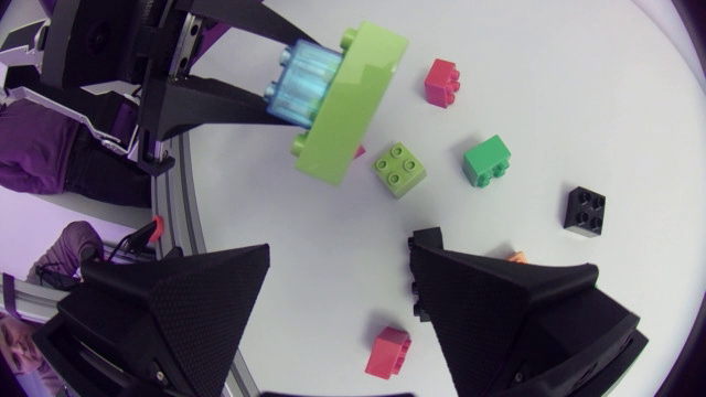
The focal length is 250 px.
In the actual world, the point at [220, 56] is how far from the point at [438, 147] in cm? Tell me briefly.
The Euclidean distance from the point at [220, 56] to the point at [438, 147] measures 49 centimeters.
Does the point at [260, 190] appear closer to the camera than the point at [307, 145] in this picture?
no
How far does the point at [360, 366] lie from the point of view of this shot in cm? Tell me briefly.
The z-distance from the camera to the point at [360, 366] is 17 centimeters.
Compared with the point at [236, 236], is the point at [438, 147] farther from the camera?
no
What distance separates the point at [322, 373] from the camera in cm? Tell me briefly.
Along the camera's viewing axis, the point at [322, 373] is 18 centimeters out.
Guess how far the point at [220, 56] is from the lens. Measure in cm. Tell me briefly.
Seen from the camera, the point at [220, 56] lies at a depth of 44 centimeters.
